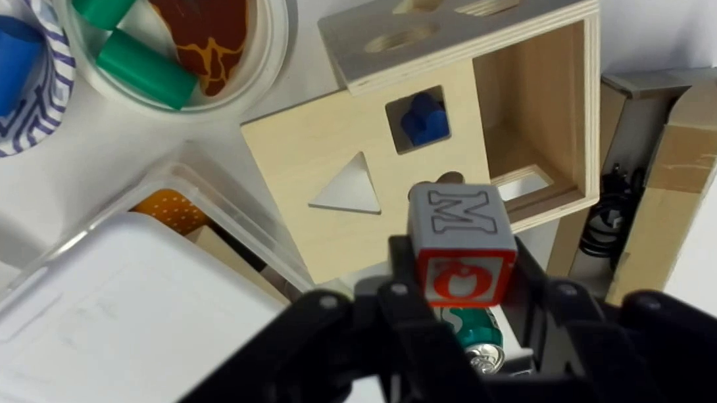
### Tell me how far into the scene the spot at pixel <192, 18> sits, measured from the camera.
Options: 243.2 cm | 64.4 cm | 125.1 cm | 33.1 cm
33.1 cm

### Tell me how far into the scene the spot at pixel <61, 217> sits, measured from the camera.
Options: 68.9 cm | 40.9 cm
40.9 cm

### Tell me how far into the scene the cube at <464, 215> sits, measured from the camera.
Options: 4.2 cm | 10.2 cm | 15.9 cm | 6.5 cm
15.9 cm

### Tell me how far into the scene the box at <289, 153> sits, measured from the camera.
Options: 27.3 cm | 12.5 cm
27.3 cm

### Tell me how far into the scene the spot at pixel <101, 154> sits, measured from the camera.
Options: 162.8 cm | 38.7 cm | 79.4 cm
38.7 cm

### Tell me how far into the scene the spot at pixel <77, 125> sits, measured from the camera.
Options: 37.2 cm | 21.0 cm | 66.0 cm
37.2 cm

